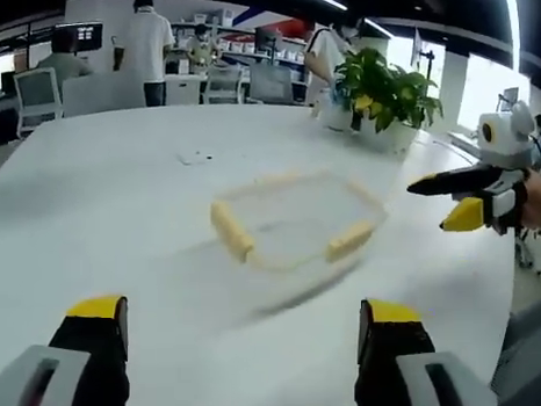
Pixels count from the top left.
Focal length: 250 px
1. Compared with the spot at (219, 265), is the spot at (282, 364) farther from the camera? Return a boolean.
false
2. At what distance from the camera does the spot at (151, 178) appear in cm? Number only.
38.0
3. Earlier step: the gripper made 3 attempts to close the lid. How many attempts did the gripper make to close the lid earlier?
3 attempts
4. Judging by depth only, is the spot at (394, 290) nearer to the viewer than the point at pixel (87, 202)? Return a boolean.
true
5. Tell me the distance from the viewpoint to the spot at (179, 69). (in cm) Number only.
431.3
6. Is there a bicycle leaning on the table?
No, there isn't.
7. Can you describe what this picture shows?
A clear container with yellowish clips around its rim sits on a white table between black and yellow gripper fingers, with a potted plant and people in an office-like room behind.
